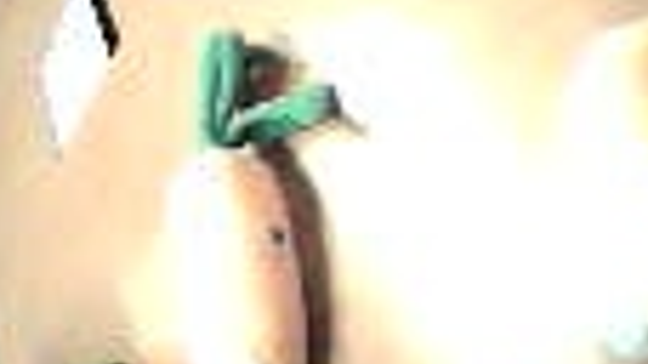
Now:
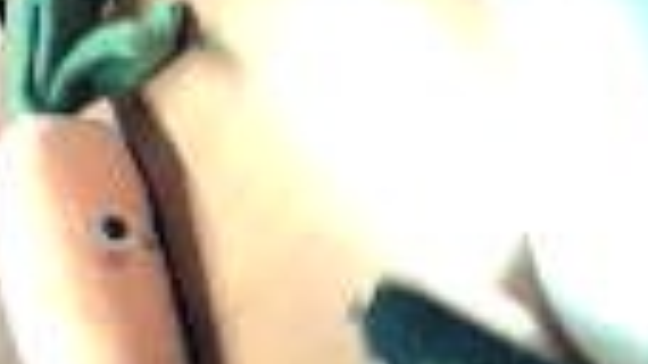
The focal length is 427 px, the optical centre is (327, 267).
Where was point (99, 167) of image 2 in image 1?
[267, 191]
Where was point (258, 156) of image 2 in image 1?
[384, 199]
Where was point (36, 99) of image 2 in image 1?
[216, 134]
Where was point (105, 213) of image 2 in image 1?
[272, 224]
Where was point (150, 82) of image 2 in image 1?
[293, 135]
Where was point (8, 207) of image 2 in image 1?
[204, 212]
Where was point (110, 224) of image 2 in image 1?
[275, 233]
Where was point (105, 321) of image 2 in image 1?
[267, 299]
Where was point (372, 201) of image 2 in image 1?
[461, 235]
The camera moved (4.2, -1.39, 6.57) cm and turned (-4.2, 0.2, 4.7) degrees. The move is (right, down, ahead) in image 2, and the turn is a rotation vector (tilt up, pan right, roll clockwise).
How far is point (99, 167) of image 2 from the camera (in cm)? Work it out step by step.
Same point in image 1: (267, 191)
Lens distortion: too large to triangulate
Depth by eye ≈ 12.6 cm
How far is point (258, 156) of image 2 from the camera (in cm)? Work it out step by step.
Same point in image 1: (384, 199)
Lens distortion: small
With the camera's turn undone = (384, 199) rotated by (4.2, -0.2, -4.7) degrees = (376, 162)
Disparity in x = 376 - 258 = 118 px
Pixels from centre = 376 - 327 = 49 px
Depth = (focal length × move right - pixels from centre × move ahead) / disparity = (427 × 4.2 - 49 × 6.57) / 118 = (1793.4 - 321.93) / 118 = 1471.47 / 118 = 12.5 cm
